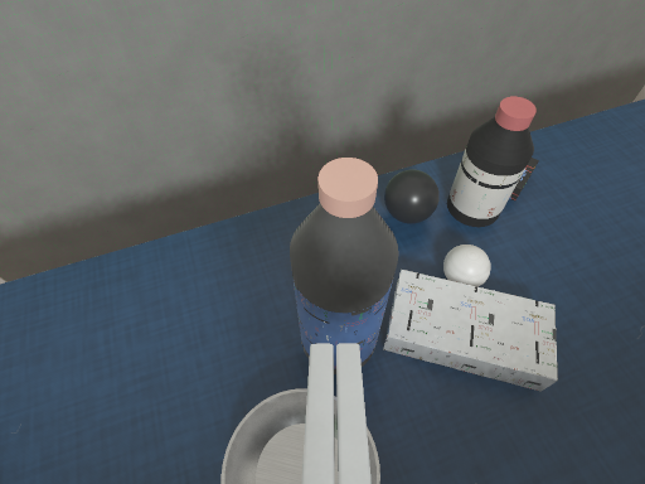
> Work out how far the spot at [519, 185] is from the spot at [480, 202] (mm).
71
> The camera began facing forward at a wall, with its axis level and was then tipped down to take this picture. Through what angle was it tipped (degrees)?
55
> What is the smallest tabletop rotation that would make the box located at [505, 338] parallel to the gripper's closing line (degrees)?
15
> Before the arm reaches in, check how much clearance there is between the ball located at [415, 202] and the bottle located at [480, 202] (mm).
18
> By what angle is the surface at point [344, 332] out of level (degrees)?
90
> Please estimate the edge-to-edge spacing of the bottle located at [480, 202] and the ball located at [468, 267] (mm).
47
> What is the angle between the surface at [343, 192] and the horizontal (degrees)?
0
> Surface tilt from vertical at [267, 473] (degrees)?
90
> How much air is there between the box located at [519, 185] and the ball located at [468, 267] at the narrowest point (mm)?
105
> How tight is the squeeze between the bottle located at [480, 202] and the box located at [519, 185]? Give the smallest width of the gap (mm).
13
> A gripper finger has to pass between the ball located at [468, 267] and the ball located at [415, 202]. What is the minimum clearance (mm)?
44
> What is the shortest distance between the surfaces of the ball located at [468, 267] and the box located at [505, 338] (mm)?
5
